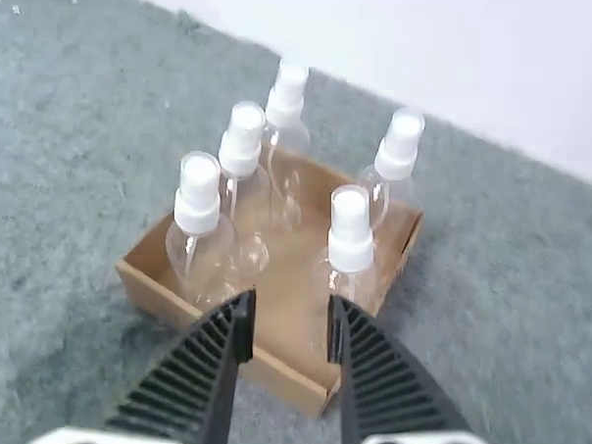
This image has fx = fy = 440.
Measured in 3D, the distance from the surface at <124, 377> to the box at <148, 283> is 69 mm.
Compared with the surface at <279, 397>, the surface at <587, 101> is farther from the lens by 88 mm.
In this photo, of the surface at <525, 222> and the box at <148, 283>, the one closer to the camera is the box at <148, 283>.
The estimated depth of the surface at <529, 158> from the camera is 438 mm.
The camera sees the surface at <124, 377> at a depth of 296 mm.
